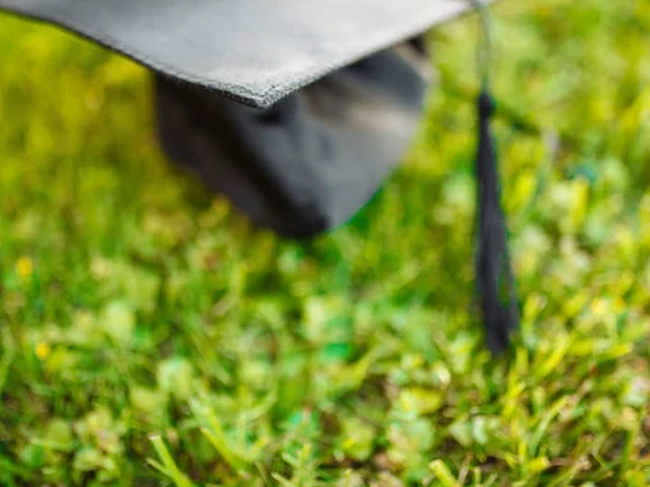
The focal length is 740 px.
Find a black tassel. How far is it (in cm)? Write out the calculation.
Pixel: (494, 242)
Edge pixels: (485, 89), (499, 353)
Apparent span = sqrt((499 - 485)^2 + (353 - 89)^2) = 264 px
True span: about 13.0 cm
Distance = focal length * true span / apparent span = 740 * 13.0 / 264 = 36.4 cm
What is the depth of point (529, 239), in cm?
41.9
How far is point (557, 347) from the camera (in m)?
0.36
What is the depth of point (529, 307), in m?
0.38
